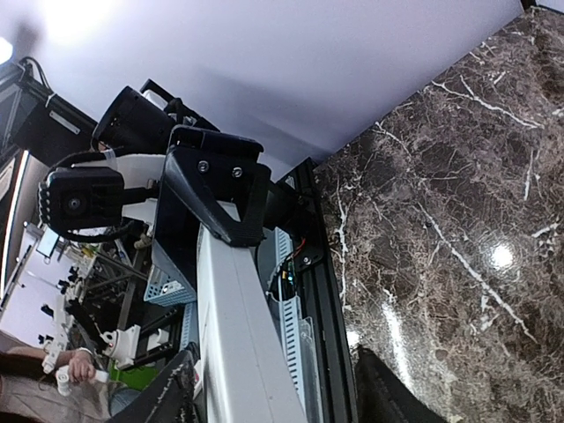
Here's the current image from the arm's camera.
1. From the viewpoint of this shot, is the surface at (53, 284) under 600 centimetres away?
Yep
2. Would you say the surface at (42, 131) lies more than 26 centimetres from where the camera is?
Yep
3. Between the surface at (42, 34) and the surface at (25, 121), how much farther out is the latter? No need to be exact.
About 14 centimetres
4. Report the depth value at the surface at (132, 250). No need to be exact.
About 348 centimetres
